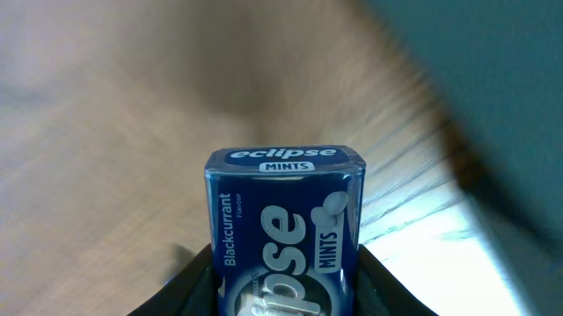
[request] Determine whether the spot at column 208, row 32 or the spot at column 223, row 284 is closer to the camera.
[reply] spot at column 223, row 284
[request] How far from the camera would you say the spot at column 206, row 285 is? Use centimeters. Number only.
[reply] 7.6
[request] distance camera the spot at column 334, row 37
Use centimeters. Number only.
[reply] 14.6
